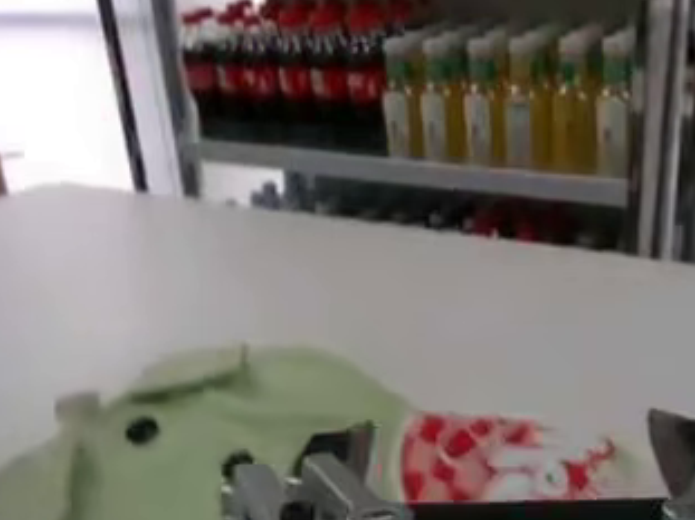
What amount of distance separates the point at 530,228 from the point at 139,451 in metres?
0.900

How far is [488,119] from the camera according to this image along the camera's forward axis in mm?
1138

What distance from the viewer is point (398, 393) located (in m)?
0.451

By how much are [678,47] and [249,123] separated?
81.1 cm

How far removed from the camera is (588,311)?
521 millimetres

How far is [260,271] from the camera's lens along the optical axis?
663mm

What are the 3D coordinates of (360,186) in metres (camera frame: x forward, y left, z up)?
(1.543, -0.035, 0.150)

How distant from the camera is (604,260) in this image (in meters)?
0.602

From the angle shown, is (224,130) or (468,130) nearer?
(468,130)

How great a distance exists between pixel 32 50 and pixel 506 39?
209.6 cm

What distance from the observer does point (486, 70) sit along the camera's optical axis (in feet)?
3.698

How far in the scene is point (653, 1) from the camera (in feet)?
2.826

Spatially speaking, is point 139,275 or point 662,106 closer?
point 139,275

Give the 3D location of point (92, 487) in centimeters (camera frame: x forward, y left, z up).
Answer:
(38.6, 12.0, -11.1)

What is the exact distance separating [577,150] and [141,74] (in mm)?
1736

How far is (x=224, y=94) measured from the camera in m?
1.424

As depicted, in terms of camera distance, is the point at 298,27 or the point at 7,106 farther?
the point at 7,106
